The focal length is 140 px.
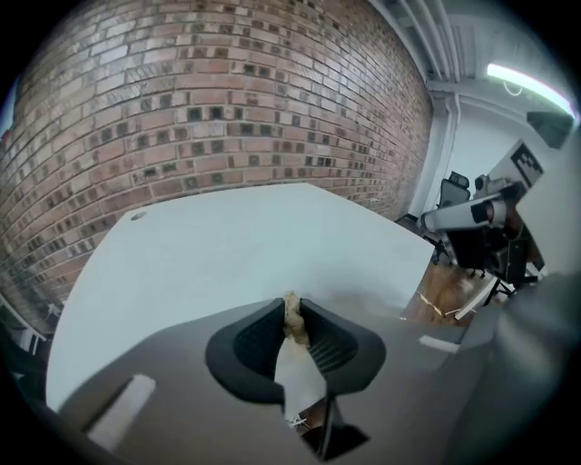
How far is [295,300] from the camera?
108 millimetres

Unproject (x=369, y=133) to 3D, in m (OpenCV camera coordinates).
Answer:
(0.555, -0.696, 0.757)

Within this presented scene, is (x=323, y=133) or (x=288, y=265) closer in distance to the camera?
(x=288, y=265)

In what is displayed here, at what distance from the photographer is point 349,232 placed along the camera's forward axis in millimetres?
295

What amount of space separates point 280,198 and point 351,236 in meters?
0.26

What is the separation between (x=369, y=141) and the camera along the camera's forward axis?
79.1cm

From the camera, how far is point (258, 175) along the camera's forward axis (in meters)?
0.55

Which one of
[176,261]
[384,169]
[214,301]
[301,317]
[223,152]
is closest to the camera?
[301,317]

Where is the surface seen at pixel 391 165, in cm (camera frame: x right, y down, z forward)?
(102.0, -67.4, 112.0)

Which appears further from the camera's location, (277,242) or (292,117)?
(292,117)

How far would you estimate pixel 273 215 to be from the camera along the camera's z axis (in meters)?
0.34

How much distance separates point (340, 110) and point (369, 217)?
646mm

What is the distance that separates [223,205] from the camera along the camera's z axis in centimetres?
37.4

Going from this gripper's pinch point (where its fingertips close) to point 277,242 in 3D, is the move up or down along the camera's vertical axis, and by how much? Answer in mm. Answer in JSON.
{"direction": "up", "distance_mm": 35}

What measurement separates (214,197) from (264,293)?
1.313ft

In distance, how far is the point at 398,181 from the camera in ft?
4.53

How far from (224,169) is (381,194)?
145.5 cm

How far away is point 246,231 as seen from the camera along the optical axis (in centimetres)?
27.8

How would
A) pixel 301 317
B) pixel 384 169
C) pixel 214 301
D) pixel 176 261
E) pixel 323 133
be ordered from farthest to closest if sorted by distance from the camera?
pixel 384 169
pixel 323 133
pixel 176 261
pixel 214 301
pixel 301 317

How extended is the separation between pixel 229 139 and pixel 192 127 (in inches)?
5.28

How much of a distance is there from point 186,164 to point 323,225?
49.5 cm

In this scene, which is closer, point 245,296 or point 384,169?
point 245,296

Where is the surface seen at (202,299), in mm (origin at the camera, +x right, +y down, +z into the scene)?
(-111, 85, 146)

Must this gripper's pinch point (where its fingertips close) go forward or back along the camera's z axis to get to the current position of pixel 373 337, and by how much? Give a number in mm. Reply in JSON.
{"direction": "back", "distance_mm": 60}

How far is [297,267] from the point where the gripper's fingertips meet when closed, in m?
0.10

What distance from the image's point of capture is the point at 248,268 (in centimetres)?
19.7

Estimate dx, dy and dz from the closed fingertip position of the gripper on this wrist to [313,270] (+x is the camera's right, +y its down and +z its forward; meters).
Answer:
(0.027, 0.004, 0.092)
